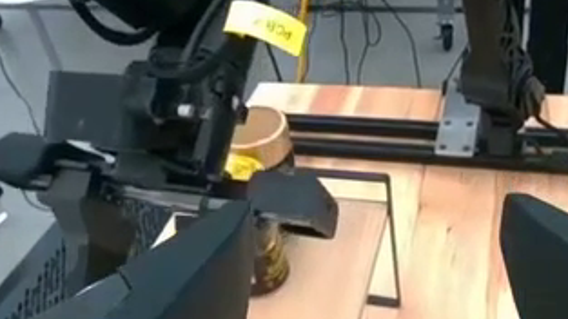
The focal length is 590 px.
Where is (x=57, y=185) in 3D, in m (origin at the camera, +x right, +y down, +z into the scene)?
(-0.116, 0.013, 0.313)

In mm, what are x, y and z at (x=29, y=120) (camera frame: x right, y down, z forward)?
(-1030, -162, 2466)

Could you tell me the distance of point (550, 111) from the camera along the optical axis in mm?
839

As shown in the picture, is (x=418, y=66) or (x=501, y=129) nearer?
(x=501, y=129)

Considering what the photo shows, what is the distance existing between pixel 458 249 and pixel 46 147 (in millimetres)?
490

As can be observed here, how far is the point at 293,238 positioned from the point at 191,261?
44.6 centimetres

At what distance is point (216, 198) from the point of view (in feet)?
1.020

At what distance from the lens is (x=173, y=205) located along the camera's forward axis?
0.312 m

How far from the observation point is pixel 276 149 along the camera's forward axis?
464 mm

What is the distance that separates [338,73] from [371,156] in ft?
5.421

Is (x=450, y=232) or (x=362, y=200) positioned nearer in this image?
(x=362, y=200)

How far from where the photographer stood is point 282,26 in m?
0.306

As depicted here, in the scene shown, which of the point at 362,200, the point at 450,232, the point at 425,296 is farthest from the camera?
the point at 450,232

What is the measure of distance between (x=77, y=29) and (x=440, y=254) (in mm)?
2839

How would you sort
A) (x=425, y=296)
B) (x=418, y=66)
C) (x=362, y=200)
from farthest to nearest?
(x=418, y=66), (x=425, y=296), (x=362, y=200)

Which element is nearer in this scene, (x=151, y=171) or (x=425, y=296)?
(x=151, y=171)

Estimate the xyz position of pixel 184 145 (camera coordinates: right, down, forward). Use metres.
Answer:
(-0.049, -0.007, 0.299)

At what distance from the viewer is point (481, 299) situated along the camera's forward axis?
0.608 m

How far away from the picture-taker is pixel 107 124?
285mm

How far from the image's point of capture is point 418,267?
0.658 meters

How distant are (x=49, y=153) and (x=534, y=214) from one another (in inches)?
10.97

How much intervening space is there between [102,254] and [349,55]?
2307 millimetres

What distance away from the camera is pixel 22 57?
293.8 cm
